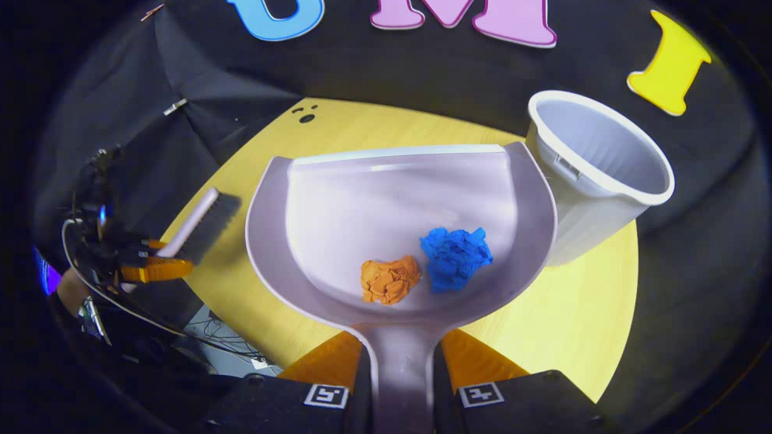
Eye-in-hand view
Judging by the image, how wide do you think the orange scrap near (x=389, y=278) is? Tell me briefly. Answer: Something like 35 mm.
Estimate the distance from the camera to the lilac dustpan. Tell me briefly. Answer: About 161 mm.
